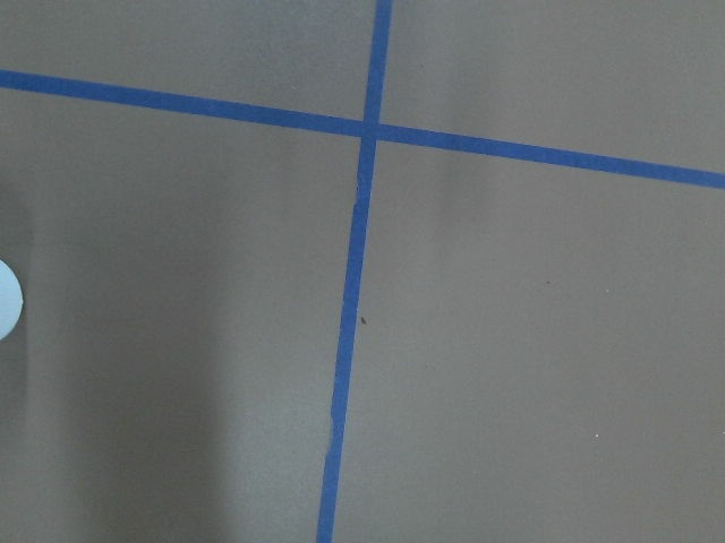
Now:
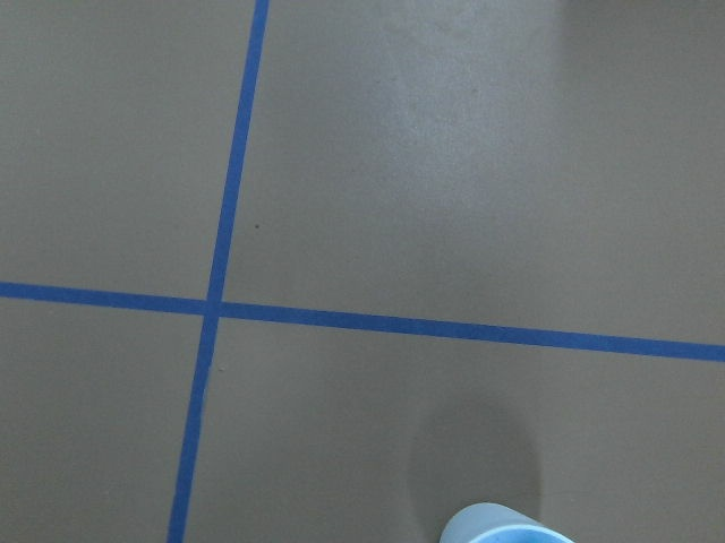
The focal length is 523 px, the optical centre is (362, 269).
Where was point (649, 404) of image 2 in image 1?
[168, 165]
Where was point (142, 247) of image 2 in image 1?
out of view
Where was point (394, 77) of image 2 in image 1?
out of view
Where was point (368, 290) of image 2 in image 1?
out of view
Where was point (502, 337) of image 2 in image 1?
[17, 88]
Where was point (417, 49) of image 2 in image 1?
out of view
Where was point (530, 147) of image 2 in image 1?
out of view
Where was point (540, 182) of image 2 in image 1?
out of view
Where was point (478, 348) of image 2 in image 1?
out of view
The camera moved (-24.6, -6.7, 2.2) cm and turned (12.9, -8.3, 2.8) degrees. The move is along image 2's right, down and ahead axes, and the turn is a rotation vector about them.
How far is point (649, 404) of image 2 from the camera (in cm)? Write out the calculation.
In image 1: (168, 165)
Lens distortion: small
With the camera's turn undone = (168, 165) rotated by (-12.9, 8.3, -2.8) degrees = (251, 293)
Disparity in x = 251 - 649 = -398 px
Pixels from centre = 251 - 362 = -111 px
Depth = (focal length * move right - pixels from centre * move ahead) / disparity = (523 * (-24.6) - (-111) * 2.2) / (-398) = (-12865.8 - (-244.2)) / (-398) = -12621.6 / (-398) = 31.7 cm
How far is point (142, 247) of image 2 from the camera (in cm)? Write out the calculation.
In image 1: out of view, so can't triangulate
Depth by eye ≈ 34.3 cm
